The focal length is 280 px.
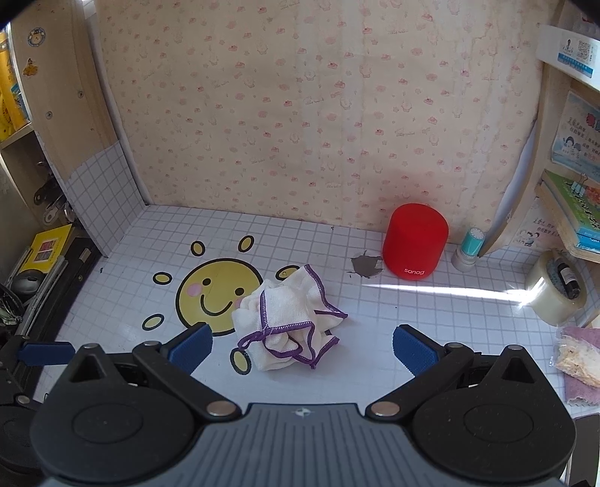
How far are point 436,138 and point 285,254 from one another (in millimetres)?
246

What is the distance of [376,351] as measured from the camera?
0.288m

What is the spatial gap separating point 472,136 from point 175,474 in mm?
357

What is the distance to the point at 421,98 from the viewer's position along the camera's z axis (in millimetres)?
242

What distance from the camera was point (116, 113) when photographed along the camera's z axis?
1.045ft

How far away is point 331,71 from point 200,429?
306 mm

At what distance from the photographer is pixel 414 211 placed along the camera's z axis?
321mm

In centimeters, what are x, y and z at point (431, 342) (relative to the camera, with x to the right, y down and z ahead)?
(5.2, 3.3, 10.0)

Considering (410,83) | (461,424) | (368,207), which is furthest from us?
(368,207)

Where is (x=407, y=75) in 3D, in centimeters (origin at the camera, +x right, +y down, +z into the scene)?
(10.8, -19.0, 22.5)

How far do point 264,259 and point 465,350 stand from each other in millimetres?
319

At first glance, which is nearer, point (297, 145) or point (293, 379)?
point (293, 379)

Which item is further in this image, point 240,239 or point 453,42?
point 240,239

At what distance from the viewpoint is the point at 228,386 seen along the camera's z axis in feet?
0.873

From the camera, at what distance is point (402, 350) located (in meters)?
0.121

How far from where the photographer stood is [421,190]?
1.079 ft

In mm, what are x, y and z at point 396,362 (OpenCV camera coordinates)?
(103, 111, 278)

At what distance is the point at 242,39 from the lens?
223mm

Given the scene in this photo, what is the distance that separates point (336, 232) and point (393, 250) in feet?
0.341

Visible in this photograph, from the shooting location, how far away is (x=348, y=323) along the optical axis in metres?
0.313

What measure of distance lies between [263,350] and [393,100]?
289mm

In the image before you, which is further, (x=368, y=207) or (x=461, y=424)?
(x=368, y=207)

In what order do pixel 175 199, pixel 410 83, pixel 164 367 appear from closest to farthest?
pixel 164 367
pixel 410 83
pixel 175 199
